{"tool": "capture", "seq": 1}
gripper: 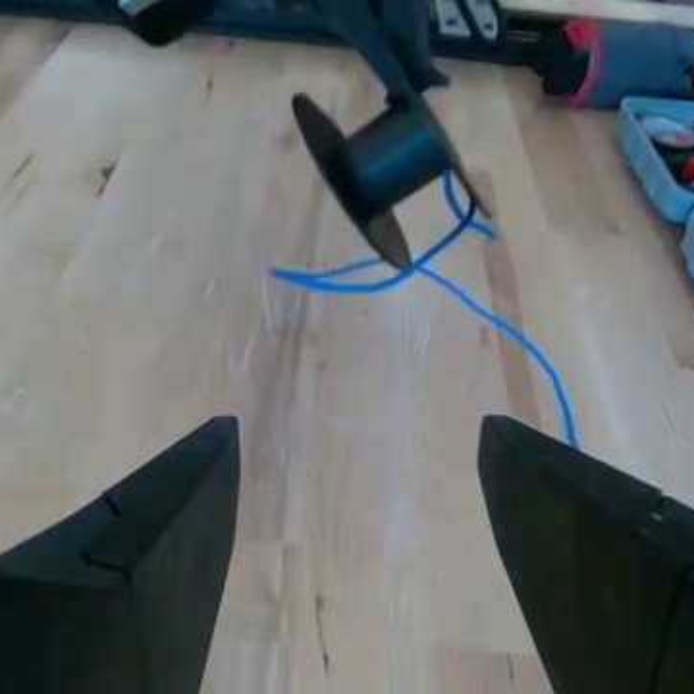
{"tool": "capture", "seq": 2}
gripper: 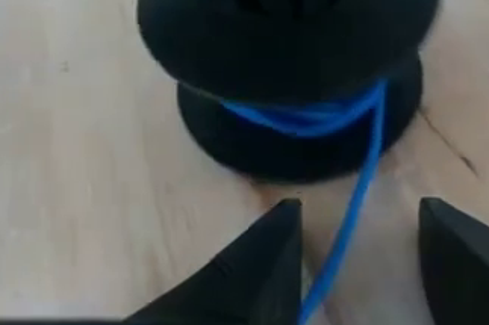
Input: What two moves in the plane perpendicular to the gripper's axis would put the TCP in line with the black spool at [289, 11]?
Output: It needs 2cm left and 4cm up.
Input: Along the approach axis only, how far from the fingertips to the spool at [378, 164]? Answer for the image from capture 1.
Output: 10cm or so.
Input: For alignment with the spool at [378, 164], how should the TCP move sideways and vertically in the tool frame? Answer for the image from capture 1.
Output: Translate 1cm right and 4cm up.
